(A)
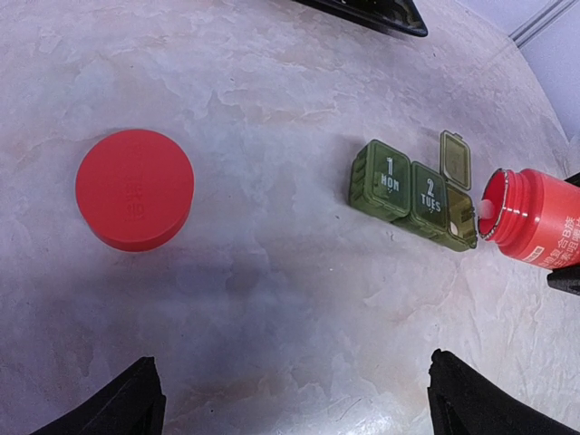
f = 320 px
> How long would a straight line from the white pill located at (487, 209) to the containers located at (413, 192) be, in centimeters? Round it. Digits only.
4
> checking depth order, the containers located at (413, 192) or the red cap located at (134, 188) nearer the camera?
red cap
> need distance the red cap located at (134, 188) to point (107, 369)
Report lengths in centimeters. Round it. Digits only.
8
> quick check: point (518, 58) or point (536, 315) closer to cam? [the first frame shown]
point (536, 315)
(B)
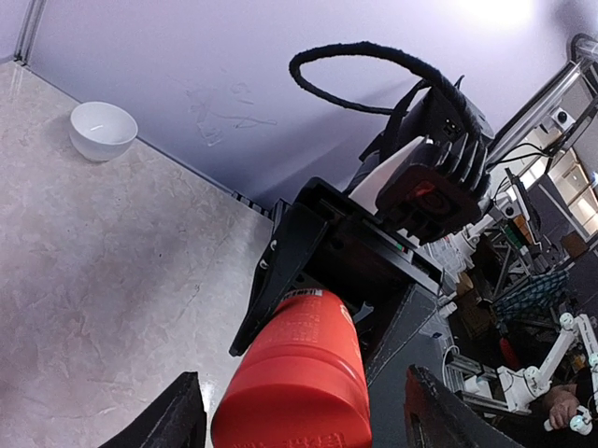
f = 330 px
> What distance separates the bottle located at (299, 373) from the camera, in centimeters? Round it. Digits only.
9
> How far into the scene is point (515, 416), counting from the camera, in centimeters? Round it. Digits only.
71
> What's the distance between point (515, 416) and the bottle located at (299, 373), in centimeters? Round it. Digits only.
103
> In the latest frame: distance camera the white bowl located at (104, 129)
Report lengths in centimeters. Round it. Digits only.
48
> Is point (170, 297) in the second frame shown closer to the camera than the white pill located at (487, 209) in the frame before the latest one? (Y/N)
N.
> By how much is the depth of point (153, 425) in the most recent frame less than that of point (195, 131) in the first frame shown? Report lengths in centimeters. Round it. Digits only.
9
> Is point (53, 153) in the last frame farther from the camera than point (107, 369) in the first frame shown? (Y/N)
Y.
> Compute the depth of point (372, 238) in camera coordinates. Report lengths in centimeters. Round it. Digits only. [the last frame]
17
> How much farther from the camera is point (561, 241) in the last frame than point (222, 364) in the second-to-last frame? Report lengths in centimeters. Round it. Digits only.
278
